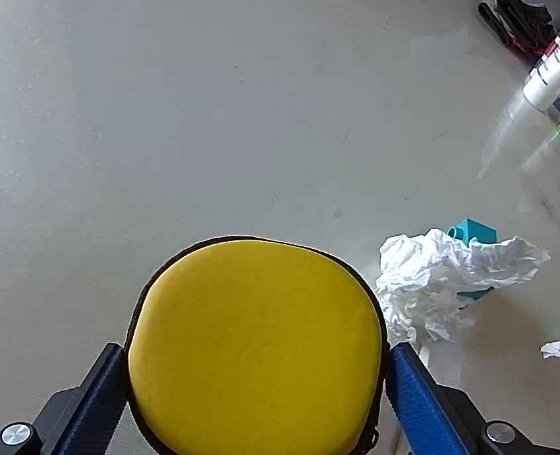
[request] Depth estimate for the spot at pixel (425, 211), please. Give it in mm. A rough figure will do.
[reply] 218 mm
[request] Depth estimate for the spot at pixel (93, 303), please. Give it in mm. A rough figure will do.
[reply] 151 mm
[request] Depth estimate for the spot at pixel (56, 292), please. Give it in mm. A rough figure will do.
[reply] 149 mm
